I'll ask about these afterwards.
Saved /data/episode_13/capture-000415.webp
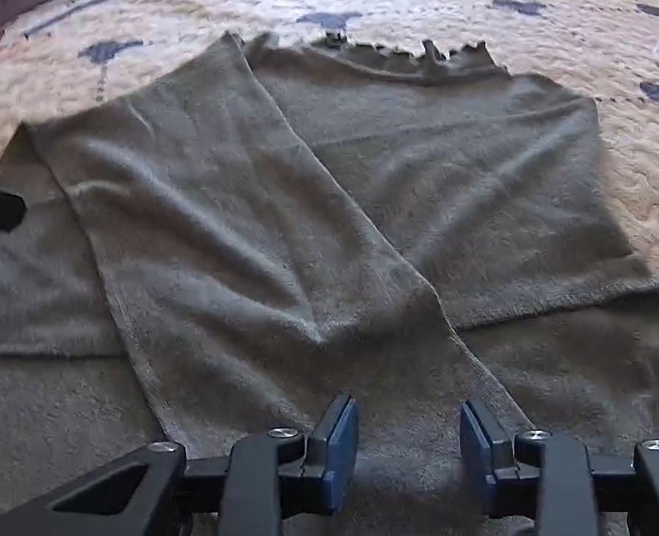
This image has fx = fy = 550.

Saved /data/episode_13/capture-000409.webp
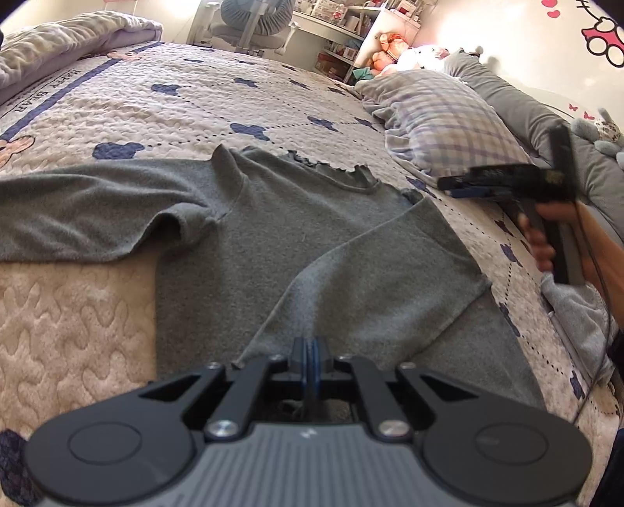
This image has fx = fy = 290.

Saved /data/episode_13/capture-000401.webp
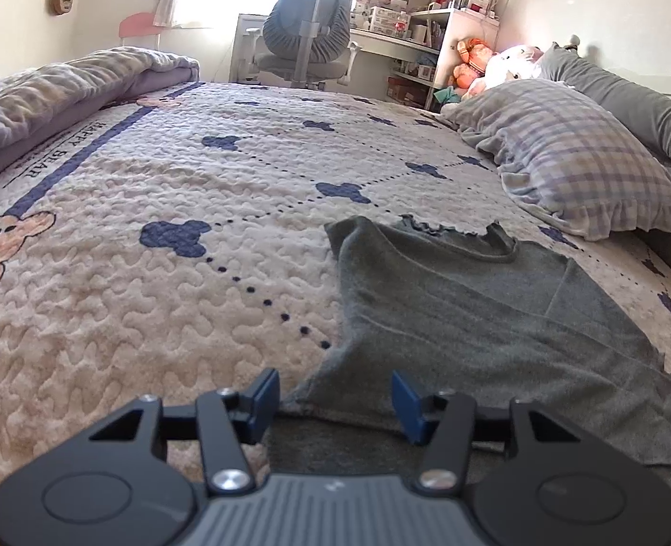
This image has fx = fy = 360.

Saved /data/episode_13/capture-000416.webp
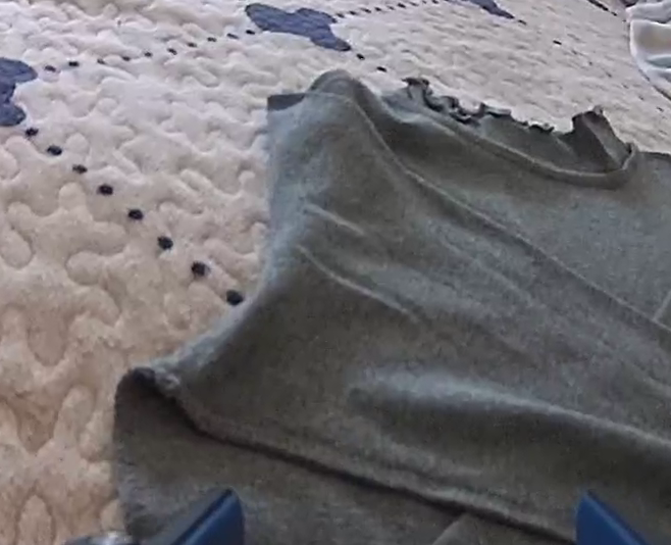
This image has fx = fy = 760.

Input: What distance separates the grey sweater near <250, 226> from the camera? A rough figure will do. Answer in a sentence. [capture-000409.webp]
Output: The grey sweater near <250, 226> sits about 23 cm away.
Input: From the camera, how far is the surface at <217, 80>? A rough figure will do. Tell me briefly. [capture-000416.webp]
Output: Around 35 cm.
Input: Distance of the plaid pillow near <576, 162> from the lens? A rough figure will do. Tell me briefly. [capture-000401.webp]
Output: Approximately 51 cm.
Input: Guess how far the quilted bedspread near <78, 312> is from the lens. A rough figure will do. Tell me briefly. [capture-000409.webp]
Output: Estimated at 13 cm.
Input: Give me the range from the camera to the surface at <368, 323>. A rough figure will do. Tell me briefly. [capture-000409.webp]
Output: About 22 cm from the camera.
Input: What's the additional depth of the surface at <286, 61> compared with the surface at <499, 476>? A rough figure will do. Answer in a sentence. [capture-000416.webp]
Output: That's about 18 cm.
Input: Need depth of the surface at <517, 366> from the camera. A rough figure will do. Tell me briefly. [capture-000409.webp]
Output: Roughly 26 cm from the viewpoint.
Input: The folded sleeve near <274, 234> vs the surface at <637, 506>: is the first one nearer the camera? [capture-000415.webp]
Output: no
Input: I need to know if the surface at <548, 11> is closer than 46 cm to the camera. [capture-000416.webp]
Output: no
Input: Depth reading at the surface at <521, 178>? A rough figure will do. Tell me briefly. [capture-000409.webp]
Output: Around 24 cm.
